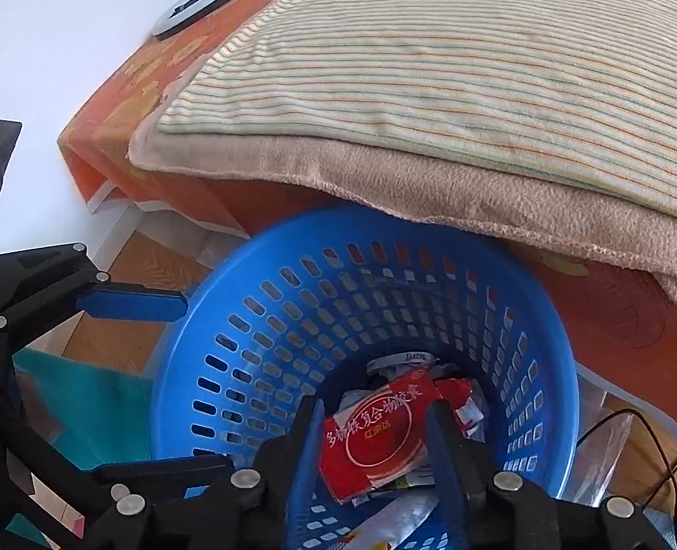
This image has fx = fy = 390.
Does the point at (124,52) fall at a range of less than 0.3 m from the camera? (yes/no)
no

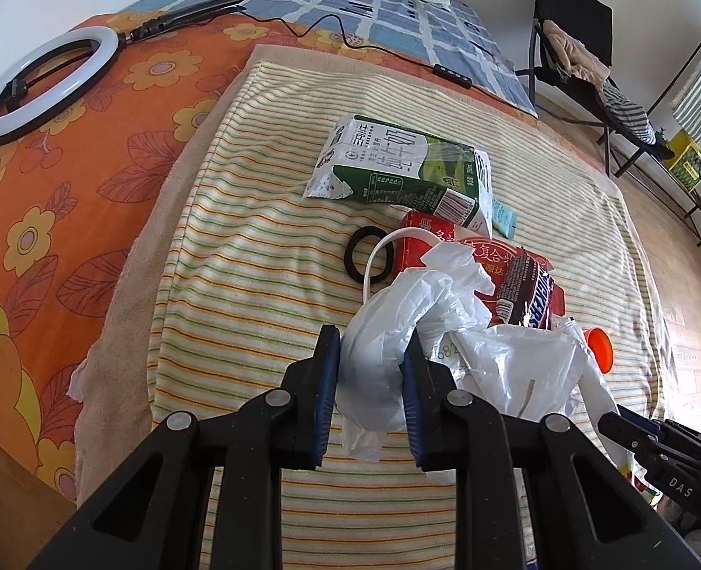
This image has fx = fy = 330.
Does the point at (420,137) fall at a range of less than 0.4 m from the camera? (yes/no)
yes

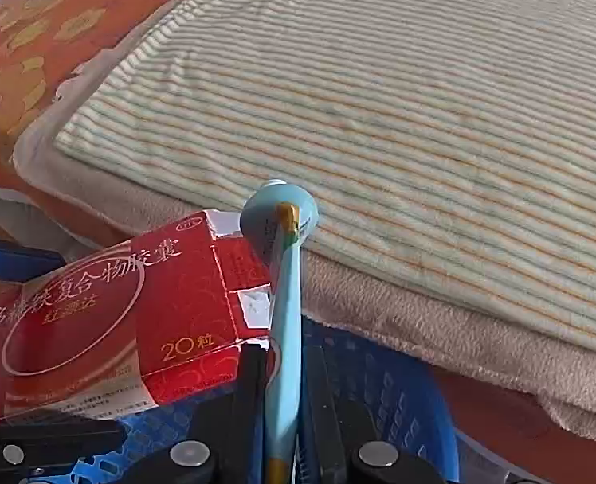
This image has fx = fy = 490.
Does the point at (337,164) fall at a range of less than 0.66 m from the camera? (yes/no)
yes

